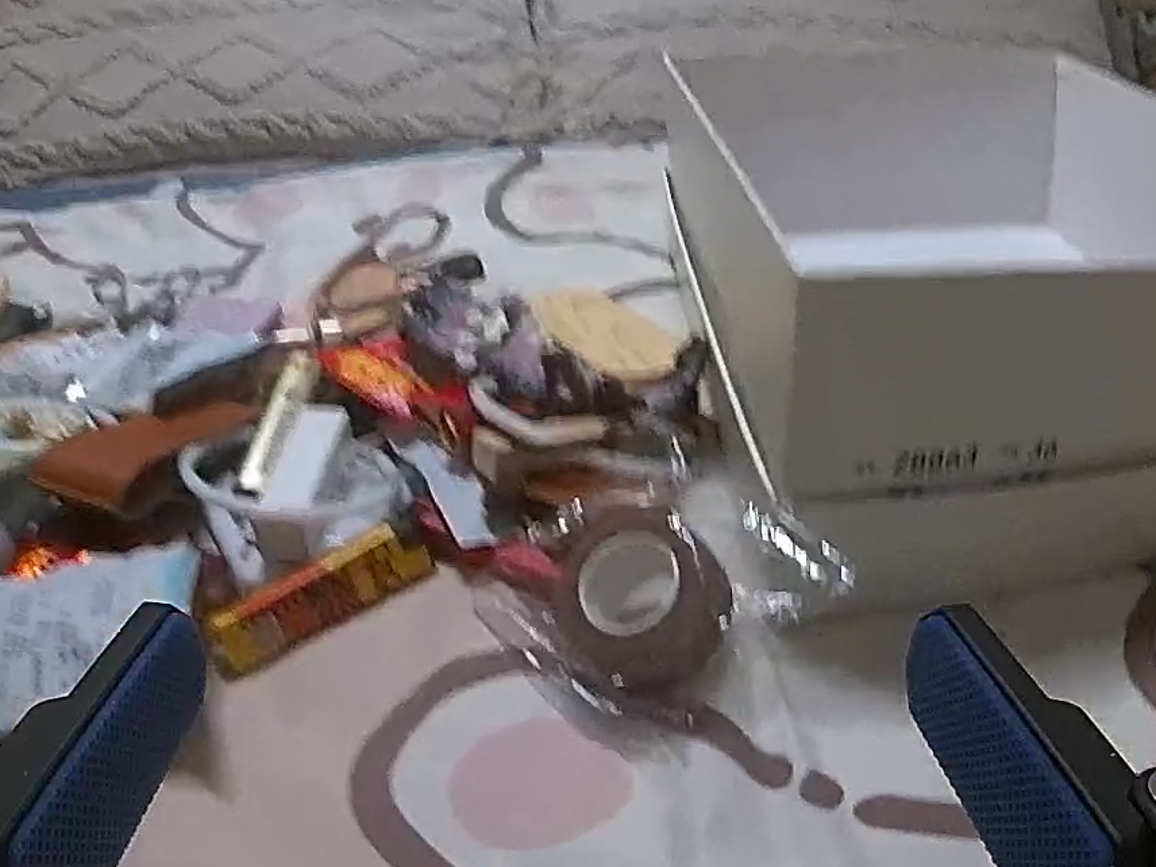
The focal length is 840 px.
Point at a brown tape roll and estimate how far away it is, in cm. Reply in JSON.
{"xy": [646, 597], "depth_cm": 21.2}
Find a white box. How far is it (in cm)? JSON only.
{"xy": [975, 299], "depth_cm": 18.6}
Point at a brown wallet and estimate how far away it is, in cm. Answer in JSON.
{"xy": [120, 469], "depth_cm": 25.9}
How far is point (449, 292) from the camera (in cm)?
37.2
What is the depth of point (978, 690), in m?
0.084
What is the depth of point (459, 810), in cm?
18.8
